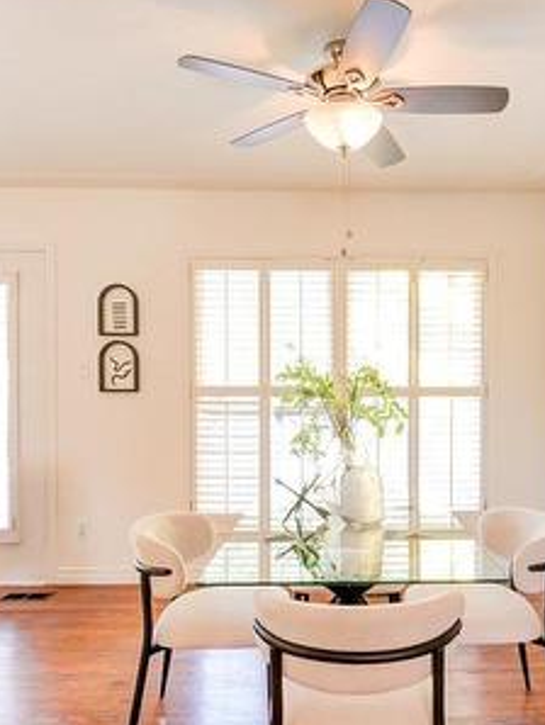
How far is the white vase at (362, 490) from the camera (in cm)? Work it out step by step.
Edges: (360, 460), (360, 529)
Actual size ≈ 27.3 cm
Size in pixels = 529 - 460 = 69 px
Focal length ≈ 590 px
Distance = focal length * actual size / size in pixels = 590 * 27.3 / 69 = 233.4 cm
